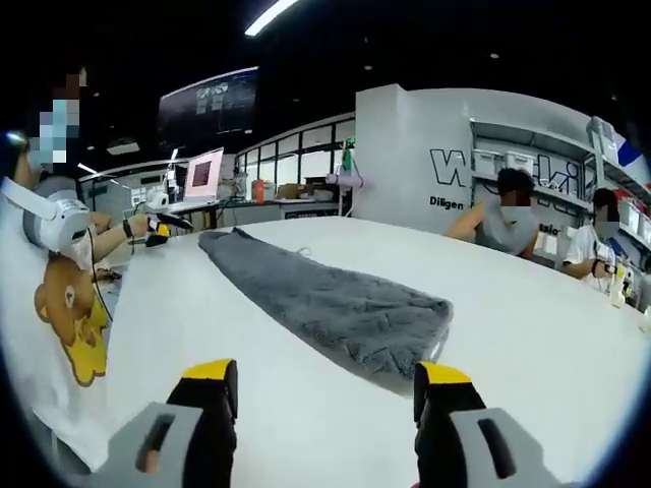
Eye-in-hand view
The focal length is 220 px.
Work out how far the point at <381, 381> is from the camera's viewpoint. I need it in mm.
187 millimeters
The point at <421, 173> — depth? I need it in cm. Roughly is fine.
263 centimeters
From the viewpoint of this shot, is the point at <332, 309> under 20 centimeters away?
No
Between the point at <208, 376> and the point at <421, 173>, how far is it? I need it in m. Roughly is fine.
3.17 meters
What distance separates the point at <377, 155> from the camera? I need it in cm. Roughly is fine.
281 centimeters
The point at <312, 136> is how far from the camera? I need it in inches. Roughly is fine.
175 inches
